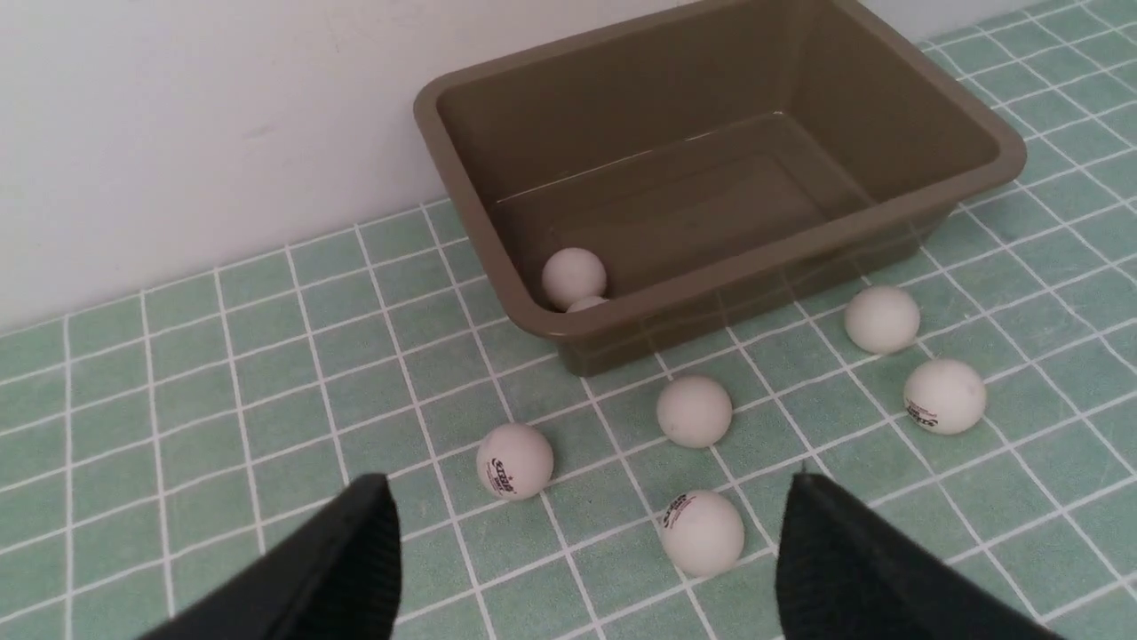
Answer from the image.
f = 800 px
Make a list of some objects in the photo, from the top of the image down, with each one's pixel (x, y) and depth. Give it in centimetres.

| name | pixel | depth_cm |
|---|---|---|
| brown plastic bin | [723, 162] | 58.1 |
| white ball | [569, 276] | 48.4 |
| white ball | [882, 320] | 44.7 |
| white ball | [944, 396] | 41.3 |
| white ball | [693, 411] | 41.5 |
| white ball | [514, 461] | 40.0 |
| white ball | [703, 532] | 37.2 |

